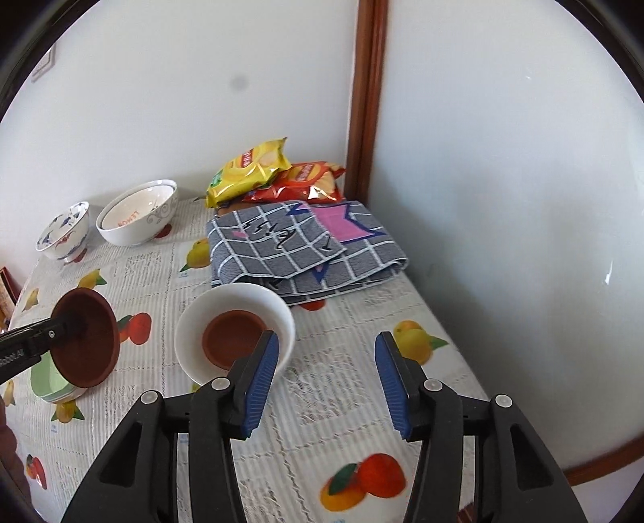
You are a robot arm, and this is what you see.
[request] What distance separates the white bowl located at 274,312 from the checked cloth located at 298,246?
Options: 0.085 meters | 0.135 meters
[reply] 0.135 meters
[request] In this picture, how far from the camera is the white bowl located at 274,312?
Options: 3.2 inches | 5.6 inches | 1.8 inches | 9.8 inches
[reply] 9.8 inches
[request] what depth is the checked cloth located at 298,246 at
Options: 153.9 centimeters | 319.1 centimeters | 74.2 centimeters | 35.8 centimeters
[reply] 35.8 centimeters
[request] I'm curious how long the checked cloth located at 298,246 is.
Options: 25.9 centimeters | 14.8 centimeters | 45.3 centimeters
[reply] 25.9 centimeters
